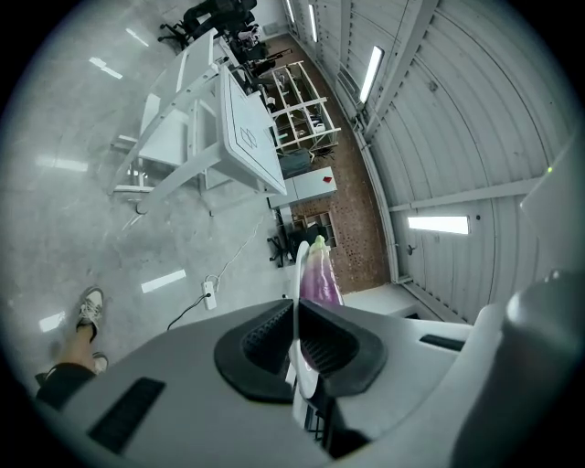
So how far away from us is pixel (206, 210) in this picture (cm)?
~119cm

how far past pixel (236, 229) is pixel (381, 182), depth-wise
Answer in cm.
~151cm

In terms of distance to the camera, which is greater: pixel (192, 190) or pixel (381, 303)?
pixel (381, 303)

